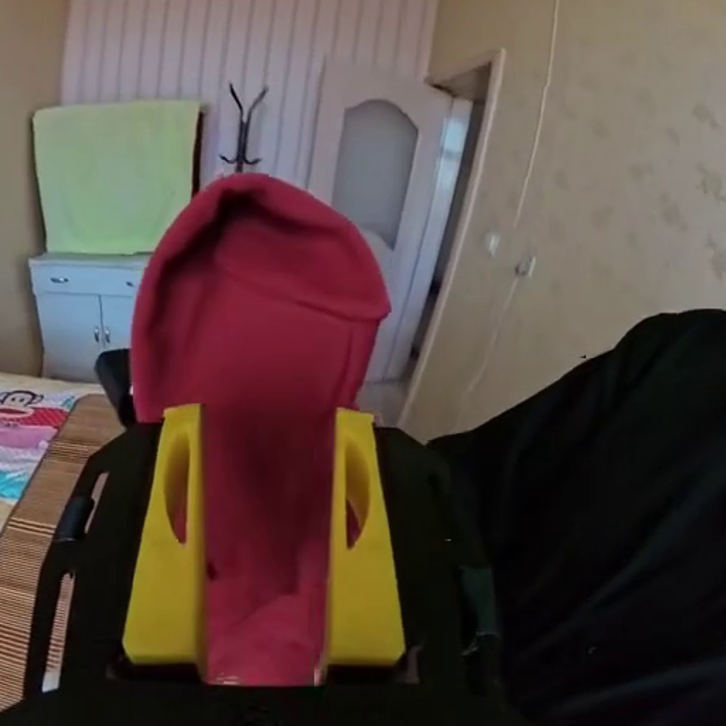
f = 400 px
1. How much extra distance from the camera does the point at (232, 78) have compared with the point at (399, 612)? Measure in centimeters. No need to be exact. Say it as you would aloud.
one hundred seventy-three centimetres
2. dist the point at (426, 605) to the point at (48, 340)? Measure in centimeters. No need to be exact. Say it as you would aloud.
two hundred forty-two centimetres
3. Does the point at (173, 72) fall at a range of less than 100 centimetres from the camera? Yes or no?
no
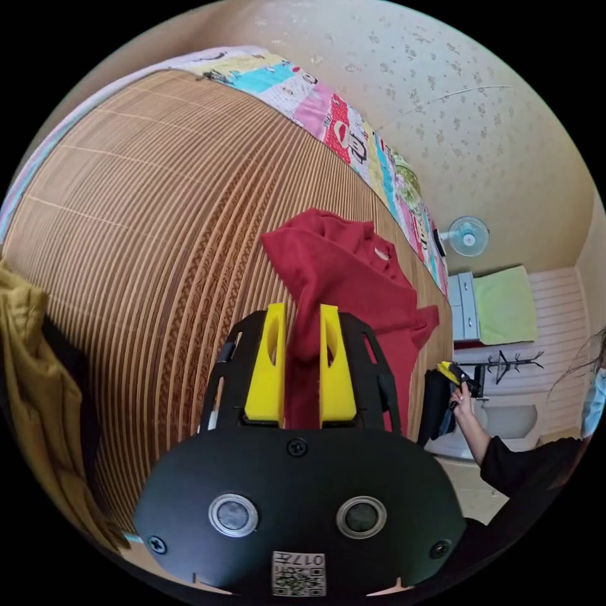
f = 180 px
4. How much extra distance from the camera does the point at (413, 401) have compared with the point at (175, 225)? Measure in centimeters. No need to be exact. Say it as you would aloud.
thirty-three centimetres
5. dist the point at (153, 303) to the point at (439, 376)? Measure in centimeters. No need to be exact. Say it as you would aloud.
eighty-two centimetres
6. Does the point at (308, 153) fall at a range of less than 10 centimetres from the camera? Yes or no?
no
